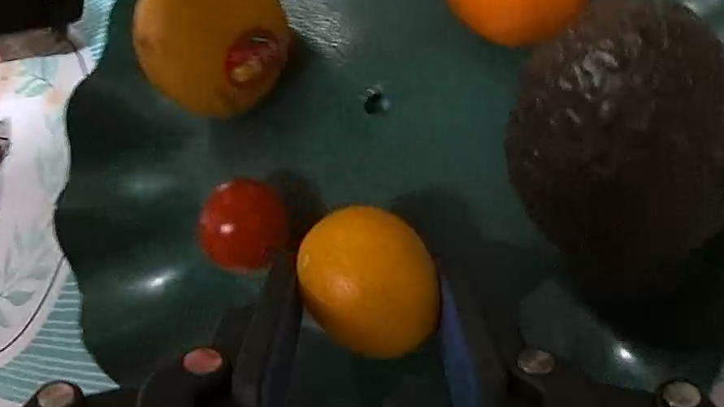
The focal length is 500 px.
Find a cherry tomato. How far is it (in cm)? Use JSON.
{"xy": [243, 225], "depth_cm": 13.1}
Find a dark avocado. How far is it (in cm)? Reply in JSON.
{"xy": [633, 140], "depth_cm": 8.6}
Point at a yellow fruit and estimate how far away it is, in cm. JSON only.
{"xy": [202, 42], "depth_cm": 13.7}
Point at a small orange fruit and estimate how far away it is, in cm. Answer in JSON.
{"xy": [369, 270], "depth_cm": 10.3}
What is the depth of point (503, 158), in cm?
13.9
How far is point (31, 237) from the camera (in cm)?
19.0
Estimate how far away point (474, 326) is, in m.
0.091
